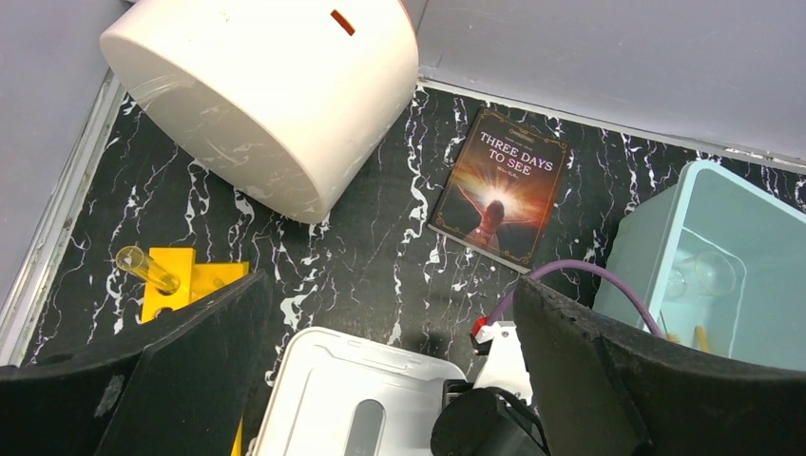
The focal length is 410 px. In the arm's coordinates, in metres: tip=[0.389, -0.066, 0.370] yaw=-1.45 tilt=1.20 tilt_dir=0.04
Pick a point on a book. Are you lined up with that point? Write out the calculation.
Book: pixel (490, 214)
Where the gripper would land if lowered straight down: (333, 337)
Gap right in the image ~ 0.201 m
Gap up in the image ~ 0.163 m
Image right, in the arm's axes = (cos(yaw), sin(yaw)) = (cos(-1.45), sin(-1.45)) = (0.121, -0.993)
Image up, in the arm's axes = (-sin(yaw), cos(yaw)) = (0.993, 0.121)
Move = gap right * image right + gap up * image up = 0.201 * (0.121, -0.993) + 0.163 * (0.993, 0.121) = (0.186, -0.180) m
Goal = tip + move = (0.389, -0.066) + (0.186, -0.180) = (0.575, -0.246) m
Length of the move = sqrt(0.186**2 + (-0.180)**2) = 0.259 m
Lined up (within 0.02 m)? 0.259 >= 0.02, so no
